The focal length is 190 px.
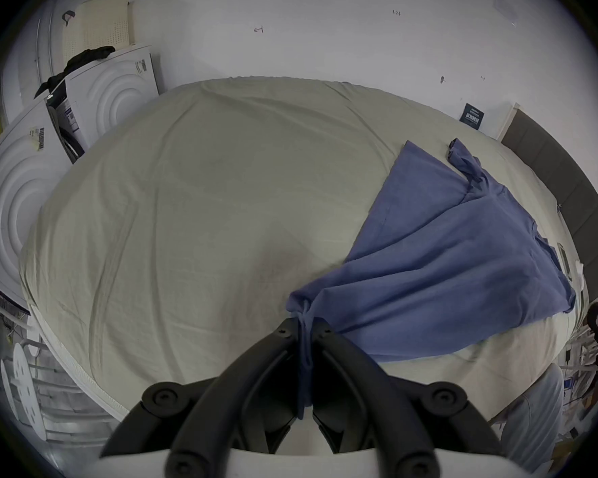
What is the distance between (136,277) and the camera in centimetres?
15.2

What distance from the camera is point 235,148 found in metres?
0.272

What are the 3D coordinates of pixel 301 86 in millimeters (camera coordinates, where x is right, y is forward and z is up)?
(6, 541, 539)

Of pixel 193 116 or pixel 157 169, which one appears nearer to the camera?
pixel 157 169

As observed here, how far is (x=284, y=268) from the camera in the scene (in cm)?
17.1

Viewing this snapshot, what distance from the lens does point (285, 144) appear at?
0.922ft

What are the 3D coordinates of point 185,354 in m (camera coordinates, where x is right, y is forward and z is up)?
(-0.093, 0.122, -0.094)

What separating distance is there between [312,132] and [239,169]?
15.6 centimetres

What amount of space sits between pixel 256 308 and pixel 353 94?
0.710 metres

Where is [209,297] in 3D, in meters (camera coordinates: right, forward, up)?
(-0.078, 0.151, -0.051)

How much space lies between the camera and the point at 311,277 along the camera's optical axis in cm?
16.8

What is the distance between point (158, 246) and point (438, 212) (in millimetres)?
355

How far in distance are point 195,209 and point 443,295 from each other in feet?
0.923

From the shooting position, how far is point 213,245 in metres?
0.179

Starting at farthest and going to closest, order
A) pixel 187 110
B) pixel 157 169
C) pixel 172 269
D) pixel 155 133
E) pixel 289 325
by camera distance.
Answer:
pixel 187 110 > pixel 155 133 > pixel 157 169 > pixel 172 269 > pixel 289 325

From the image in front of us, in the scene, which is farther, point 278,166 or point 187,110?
point 187,110

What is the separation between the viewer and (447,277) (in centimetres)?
15.8

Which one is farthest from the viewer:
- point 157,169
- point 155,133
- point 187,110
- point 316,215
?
point 187,110

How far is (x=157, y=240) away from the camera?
0.582 ft

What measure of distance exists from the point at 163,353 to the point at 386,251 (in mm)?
227

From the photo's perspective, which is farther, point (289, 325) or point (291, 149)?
point (291, 149)

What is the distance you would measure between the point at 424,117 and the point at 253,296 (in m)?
0.759

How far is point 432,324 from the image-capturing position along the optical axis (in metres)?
0.137
